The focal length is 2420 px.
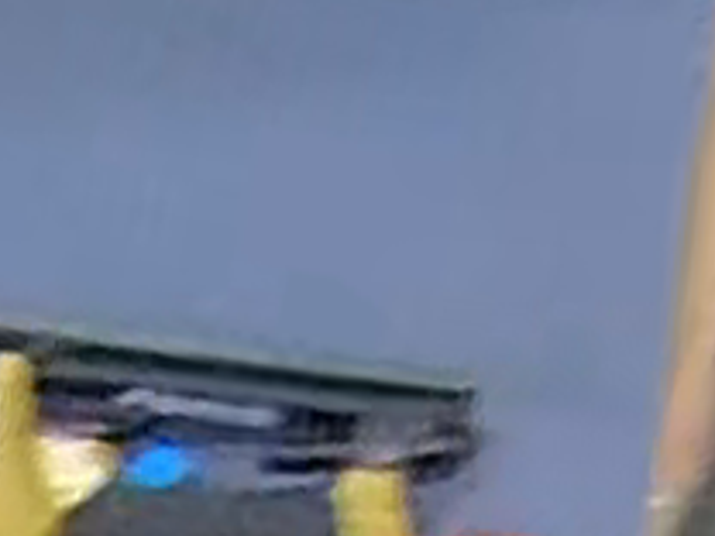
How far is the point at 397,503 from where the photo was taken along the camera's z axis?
2.668 feet

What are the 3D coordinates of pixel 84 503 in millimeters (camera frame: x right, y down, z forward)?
(-90, 77, 788)

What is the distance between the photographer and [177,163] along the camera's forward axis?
4.065ft

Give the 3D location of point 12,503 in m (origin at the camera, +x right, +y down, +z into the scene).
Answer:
(-0.112, 0.076, 0.777)

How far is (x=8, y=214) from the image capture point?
1.194 m

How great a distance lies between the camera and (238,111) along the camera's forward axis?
48.69 inches

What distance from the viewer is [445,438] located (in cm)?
84.5

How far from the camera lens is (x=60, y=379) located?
826 millimetres

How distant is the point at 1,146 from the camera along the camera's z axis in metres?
1.135

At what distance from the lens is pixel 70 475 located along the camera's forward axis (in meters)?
0.788

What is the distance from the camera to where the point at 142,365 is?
0.830 metres
